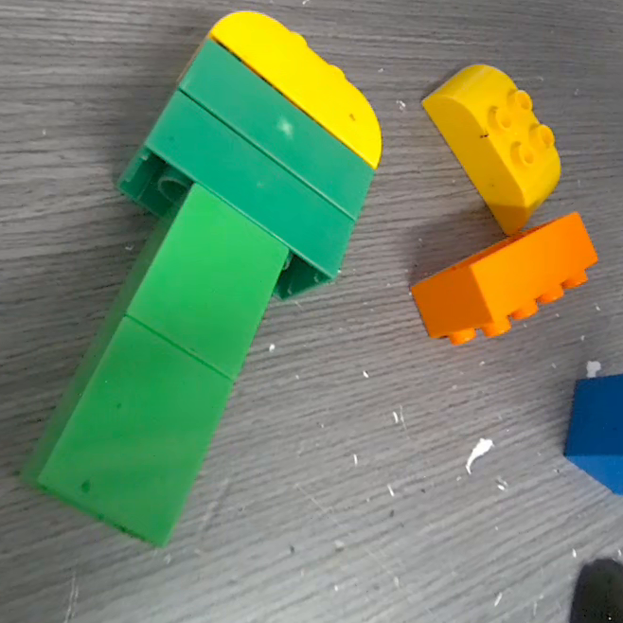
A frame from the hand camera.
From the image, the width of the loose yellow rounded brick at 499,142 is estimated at 3.6 cm.
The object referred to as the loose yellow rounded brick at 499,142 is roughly 5.8 cm long.
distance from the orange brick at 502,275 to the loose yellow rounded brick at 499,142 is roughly 6.0 cm
